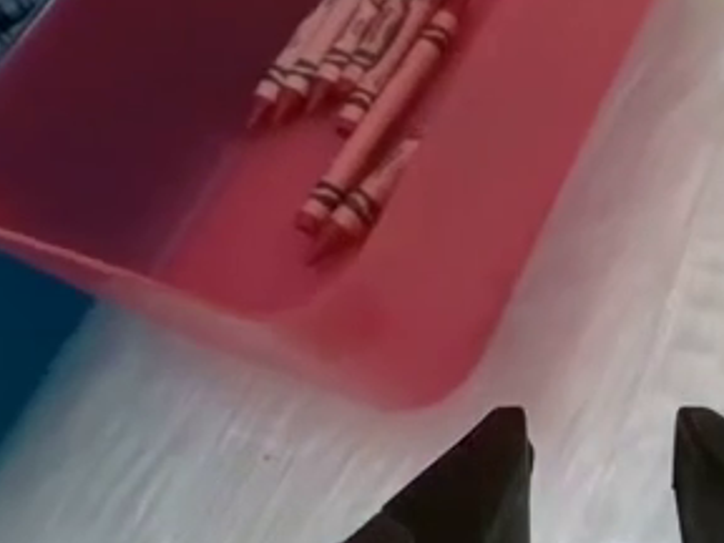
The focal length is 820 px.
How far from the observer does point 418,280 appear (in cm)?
15.8

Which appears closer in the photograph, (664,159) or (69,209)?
(664,159)

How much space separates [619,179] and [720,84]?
0.04m

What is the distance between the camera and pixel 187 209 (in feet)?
0.86

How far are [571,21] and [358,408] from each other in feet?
0.35

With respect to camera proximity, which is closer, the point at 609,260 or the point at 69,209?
the point at 609,260

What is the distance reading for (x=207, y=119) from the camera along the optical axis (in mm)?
268

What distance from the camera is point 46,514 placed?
0.23 m

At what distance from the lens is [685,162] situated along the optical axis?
201 millimetres

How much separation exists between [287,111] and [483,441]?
0.19m

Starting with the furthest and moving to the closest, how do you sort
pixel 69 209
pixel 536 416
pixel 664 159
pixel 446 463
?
pixel 69 209
pixel 664 159
pixel 536 416
pixel 446 463

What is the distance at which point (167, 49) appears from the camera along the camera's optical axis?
250 millimetres

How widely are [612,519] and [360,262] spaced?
7.8cm

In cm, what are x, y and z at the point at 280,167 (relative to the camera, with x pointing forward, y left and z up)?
(25.8, 2.3, 3.1)

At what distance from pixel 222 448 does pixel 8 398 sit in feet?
0.22

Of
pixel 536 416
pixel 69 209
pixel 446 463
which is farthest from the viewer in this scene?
pixel 69 209

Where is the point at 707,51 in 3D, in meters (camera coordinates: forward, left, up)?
(0.216, -0.096, 0.062)

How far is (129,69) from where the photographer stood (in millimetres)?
241

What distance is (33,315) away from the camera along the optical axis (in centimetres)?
24.1

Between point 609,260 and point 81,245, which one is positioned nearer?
point 609,260

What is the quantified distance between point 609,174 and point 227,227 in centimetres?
11.4

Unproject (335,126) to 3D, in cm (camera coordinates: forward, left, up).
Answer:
(25.4, 0.7, 4.3)

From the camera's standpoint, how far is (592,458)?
6.79 inches
